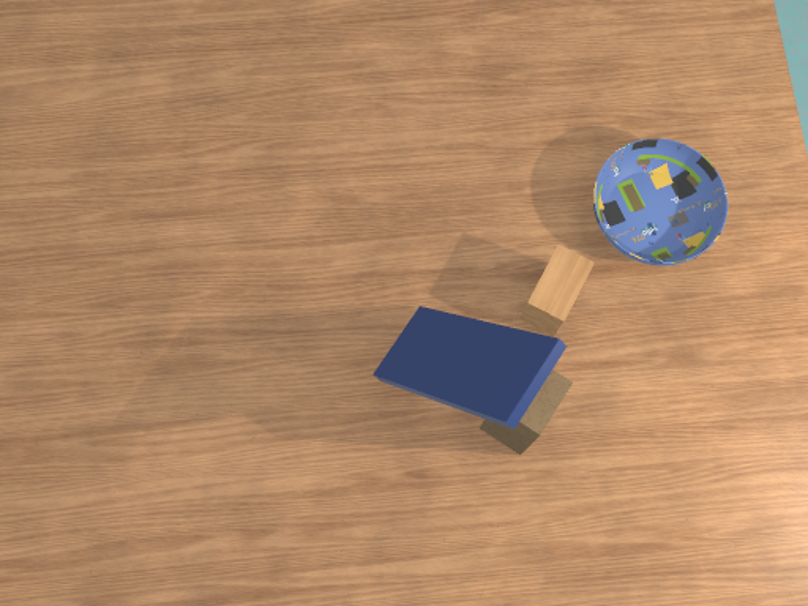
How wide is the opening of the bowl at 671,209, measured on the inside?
12.3 cm
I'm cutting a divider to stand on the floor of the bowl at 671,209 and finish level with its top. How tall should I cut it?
3.4 cm
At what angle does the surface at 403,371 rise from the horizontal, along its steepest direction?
50°
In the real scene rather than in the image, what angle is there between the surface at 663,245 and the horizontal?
2°
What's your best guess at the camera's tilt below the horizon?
74°
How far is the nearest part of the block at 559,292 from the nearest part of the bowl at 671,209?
3.3 cm
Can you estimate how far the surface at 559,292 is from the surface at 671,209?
16.4 cm
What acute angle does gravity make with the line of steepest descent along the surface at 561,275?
90°
